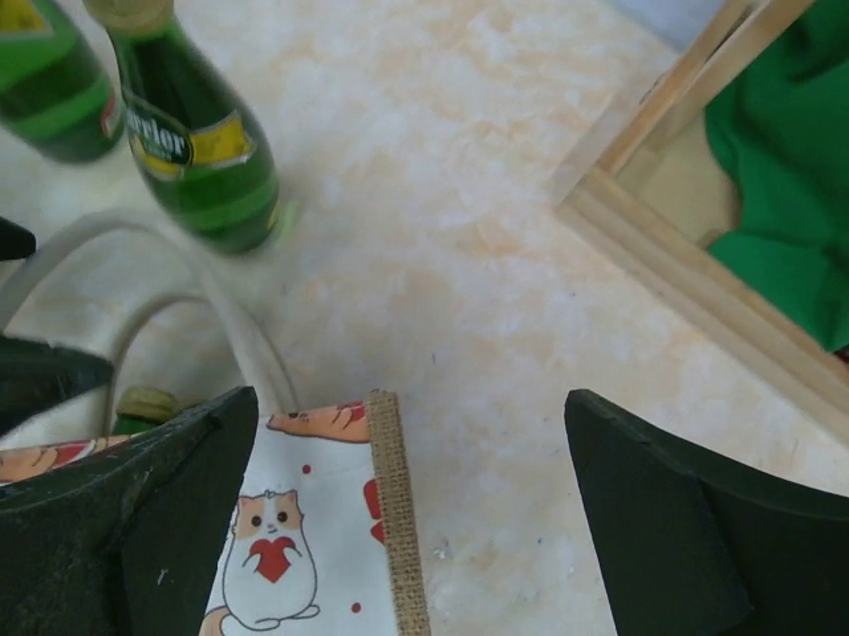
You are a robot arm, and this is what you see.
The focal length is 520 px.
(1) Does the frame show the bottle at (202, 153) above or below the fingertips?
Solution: Above.
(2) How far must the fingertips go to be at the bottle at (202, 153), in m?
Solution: 0.156 m.
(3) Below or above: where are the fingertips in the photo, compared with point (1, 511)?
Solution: Above.
